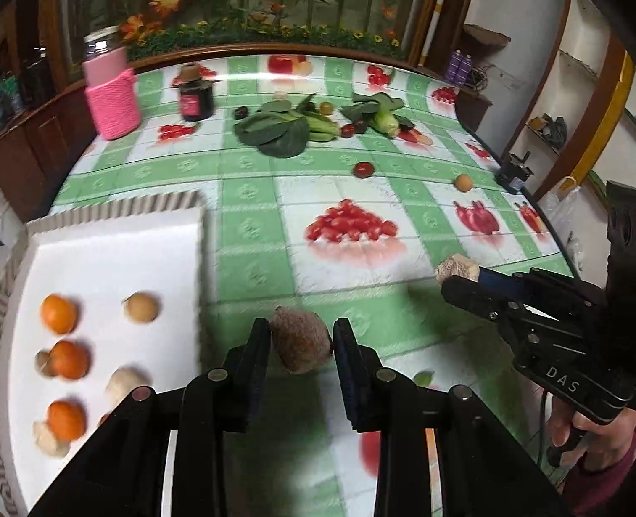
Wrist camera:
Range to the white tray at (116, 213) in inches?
6.9 in
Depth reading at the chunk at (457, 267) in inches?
5.8 in
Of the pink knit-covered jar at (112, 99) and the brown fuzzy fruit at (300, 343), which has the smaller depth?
the brown fuzzy fruit
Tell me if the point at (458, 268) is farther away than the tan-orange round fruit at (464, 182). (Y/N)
N
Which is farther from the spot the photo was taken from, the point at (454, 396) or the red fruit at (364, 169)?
the red fruit at (364, 169)
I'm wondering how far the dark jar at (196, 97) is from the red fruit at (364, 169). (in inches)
10.4 in
